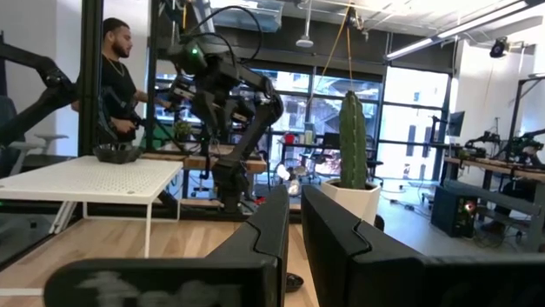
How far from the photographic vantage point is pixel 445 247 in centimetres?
280.3

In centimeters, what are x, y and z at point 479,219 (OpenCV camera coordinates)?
(242.9, 77.5, 329.4)

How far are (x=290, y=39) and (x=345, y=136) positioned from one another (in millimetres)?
4267

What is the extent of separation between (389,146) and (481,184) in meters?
1.52

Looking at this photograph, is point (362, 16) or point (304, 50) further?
point (304, 50)

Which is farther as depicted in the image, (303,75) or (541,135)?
(303,75)

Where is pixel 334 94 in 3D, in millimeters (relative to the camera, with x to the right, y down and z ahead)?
(1030, -987, 4722)

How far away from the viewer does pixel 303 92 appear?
468.0 cm

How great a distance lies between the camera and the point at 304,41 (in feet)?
14.69

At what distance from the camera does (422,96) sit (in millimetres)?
4803

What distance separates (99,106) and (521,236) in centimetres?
411.9

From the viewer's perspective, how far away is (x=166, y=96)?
54.9 cm

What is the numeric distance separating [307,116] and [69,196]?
4466 mm

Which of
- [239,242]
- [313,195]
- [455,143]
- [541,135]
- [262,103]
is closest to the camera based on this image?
[239,242]

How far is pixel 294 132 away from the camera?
467.9 cm

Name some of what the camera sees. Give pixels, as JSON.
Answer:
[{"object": "person", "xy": [113, 76]}]

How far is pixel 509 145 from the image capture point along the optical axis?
3.22 meters

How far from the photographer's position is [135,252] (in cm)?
54.6
